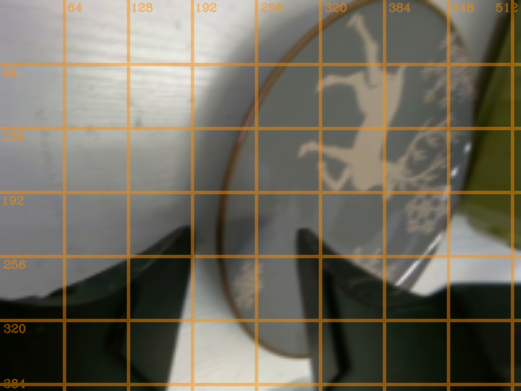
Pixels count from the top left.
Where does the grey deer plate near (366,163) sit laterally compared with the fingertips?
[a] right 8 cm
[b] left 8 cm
[a] right 8 cm

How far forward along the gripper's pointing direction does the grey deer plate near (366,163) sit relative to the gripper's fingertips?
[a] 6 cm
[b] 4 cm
[a] 6 cm

